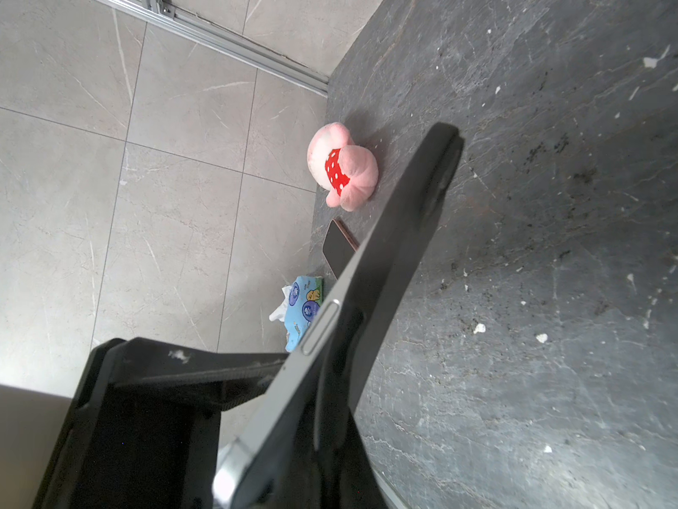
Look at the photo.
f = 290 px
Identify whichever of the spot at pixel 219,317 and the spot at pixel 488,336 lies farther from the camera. The spot at pixel 219,317
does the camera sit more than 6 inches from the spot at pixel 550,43 Yes
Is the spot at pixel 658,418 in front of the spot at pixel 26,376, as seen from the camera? Yes
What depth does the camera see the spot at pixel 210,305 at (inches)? 26.3 inches
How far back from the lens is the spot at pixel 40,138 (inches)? 21.4 inches
